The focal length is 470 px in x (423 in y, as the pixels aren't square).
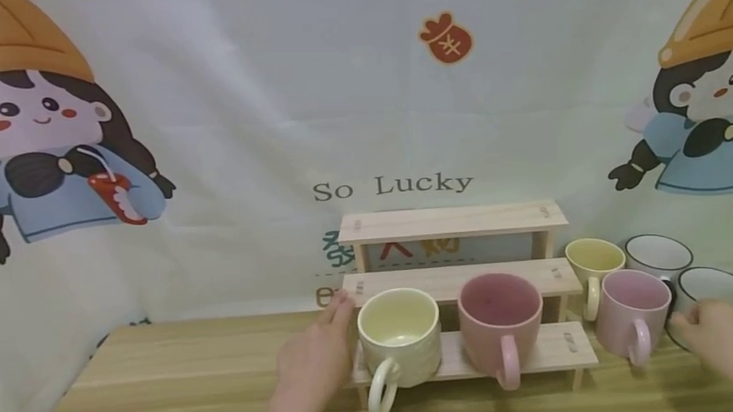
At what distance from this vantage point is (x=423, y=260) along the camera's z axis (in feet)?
2.27

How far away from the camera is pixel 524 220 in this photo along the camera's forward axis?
599 millimetres

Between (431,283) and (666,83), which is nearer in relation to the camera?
(666,83)

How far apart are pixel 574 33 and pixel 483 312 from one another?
1.206ft

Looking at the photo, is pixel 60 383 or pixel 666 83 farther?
pixel 60 383

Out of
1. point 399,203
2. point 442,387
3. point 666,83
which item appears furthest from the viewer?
point 399,203

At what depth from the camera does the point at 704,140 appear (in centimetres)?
54.3

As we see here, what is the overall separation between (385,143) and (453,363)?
30.6 centimetres

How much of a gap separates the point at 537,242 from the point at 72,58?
2.080ft

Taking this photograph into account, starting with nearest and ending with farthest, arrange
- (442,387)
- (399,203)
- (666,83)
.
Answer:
(666,83)
(442,387)
(399,203)

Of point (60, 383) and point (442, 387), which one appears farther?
point (60, 383)

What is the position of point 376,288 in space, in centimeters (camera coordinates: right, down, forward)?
(1.4, 11.7, 60.8)

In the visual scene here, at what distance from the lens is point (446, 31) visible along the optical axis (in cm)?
49.0

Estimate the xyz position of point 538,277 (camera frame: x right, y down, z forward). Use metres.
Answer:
(0.220, 0.102, 0.582)

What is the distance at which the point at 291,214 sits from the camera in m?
0.65

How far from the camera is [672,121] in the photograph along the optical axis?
1.724ft

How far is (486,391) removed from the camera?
1.846 feet

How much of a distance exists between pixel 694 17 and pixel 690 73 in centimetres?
7.2

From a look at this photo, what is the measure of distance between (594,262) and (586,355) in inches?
5.71

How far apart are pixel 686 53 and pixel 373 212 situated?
0.44 m

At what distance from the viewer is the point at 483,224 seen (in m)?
0.61

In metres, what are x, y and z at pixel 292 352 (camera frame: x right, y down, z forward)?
(-0.071, 0.161, 0.489)

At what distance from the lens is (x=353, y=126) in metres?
0.57
